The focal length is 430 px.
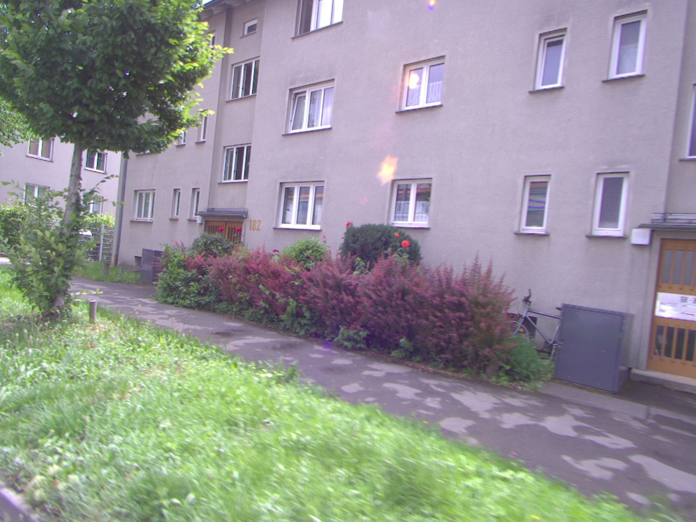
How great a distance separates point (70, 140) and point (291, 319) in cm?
428

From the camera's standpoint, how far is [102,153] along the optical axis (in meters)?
5.69

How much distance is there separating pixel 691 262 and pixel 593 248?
249 cm

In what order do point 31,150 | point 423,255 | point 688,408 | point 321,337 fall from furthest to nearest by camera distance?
point 31,150 > point 423,255 > point 321,337 > point 688,408

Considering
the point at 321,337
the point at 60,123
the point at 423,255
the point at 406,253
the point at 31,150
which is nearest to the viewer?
the point at 60,123

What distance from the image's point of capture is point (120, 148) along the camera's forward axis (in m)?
5.70

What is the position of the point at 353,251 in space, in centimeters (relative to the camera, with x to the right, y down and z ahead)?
(10, -18, 832)

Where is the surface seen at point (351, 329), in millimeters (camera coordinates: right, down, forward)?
(50, 1097, 7082)

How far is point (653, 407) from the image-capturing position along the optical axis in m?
5.37

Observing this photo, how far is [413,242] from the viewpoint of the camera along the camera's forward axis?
8.65 metres

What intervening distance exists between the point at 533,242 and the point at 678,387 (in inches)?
121

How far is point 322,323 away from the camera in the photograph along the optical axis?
302 inches

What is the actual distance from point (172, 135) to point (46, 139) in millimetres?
1461

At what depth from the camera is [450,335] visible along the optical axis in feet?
19.5

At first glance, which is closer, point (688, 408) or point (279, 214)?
point (688, 408)

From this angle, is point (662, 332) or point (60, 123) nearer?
point (60, 123)

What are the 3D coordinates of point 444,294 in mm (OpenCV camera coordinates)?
(1369, 457, 6098)

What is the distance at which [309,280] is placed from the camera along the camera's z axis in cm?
774

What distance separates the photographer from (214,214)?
13.6 metres

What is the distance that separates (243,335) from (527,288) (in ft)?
17.2

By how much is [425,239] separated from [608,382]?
14.8ft

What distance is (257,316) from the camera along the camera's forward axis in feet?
28.1

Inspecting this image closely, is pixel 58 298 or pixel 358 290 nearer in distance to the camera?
pixel 58 298
